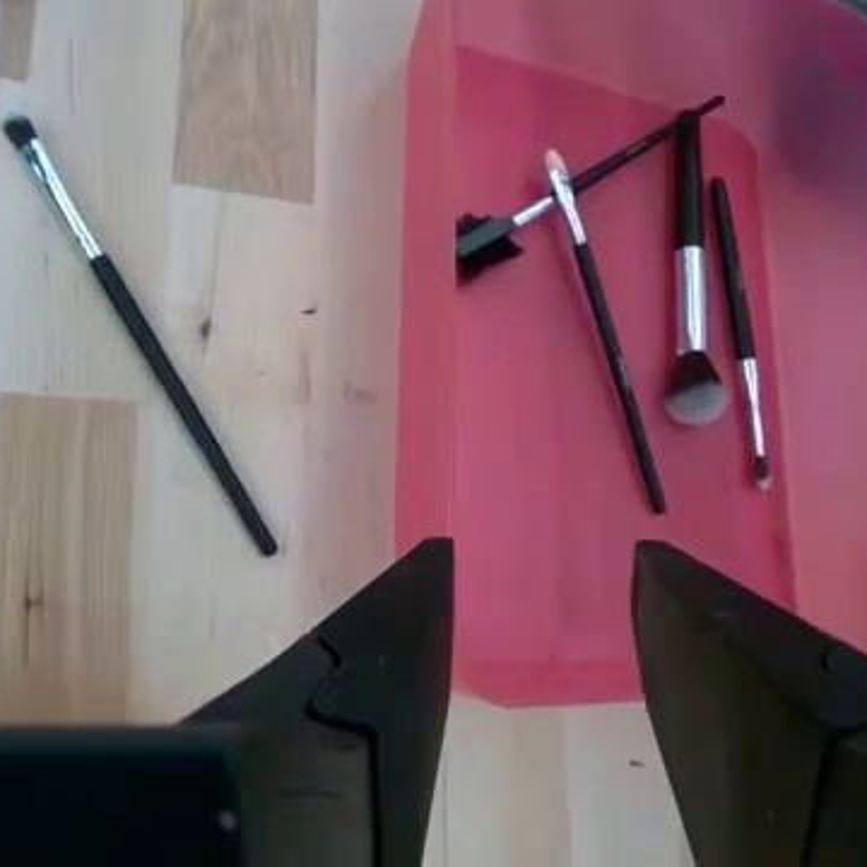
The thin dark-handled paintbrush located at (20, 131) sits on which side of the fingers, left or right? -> Should be left.
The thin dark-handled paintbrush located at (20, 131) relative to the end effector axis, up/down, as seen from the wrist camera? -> I'd say 60 mm up.
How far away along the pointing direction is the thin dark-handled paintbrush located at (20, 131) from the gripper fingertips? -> 155 mm forward.
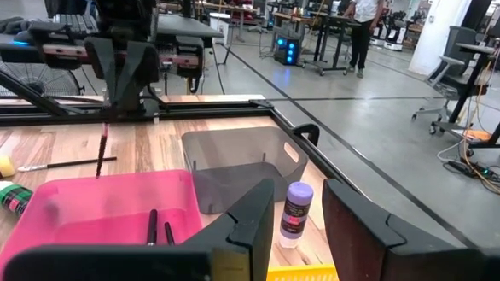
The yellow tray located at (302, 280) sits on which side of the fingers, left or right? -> Should be right.
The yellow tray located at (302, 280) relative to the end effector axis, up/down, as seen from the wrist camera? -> I'd say 197 mm down.
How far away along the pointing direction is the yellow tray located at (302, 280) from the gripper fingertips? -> 138 mm forward.
